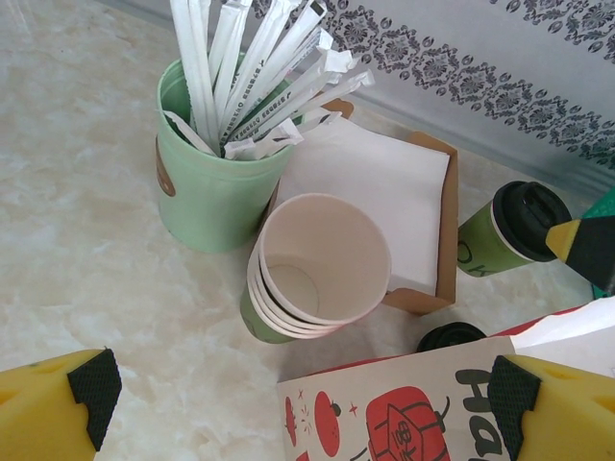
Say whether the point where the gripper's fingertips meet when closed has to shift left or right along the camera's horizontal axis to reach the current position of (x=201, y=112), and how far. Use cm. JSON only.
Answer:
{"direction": "left", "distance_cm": 7.7}

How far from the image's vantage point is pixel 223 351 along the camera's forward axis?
0.345 m

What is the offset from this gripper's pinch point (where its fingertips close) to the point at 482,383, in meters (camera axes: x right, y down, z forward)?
(0.060, 0.016, 0.032)

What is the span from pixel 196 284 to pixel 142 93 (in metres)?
0.238

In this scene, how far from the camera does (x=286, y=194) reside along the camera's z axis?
39.9cm

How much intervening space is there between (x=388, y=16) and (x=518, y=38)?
0.161 m

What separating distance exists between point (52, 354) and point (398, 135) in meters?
0.469

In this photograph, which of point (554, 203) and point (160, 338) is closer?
point (160, 338)

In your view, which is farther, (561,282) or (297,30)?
(561,282)

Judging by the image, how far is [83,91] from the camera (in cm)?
41.1

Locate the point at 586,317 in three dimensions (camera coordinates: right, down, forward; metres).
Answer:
(0.113, 0.033, 0.148)

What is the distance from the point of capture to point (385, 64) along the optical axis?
1.713 feet

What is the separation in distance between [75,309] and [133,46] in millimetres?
325

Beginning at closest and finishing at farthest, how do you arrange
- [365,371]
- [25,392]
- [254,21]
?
[25,392]
[365,371]
[254,21]

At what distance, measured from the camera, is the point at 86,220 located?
0.356 meters

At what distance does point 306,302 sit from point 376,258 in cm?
9.6

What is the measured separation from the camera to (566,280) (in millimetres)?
518

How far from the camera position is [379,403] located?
0.605 feet

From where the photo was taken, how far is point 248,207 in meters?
0.318

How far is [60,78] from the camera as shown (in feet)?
1.344

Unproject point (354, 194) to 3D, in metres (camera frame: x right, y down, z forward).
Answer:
(0.060, -0.044, 0.427)

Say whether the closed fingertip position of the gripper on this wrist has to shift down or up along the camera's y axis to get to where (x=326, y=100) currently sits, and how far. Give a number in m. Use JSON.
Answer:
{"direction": "up", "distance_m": 0.126}

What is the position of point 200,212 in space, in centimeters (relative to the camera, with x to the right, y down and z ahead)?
(-8.3, -1.7, 31.1)

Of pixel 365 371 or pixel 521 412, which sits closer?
pixel 521 412

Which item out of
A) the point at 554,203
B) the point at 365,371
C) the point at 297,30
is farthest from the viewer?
the point at 554,203

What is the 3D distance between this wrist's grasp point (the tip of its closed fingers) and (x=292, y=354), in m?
0.281

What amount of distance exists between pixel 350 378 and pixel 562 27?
484 millimetres
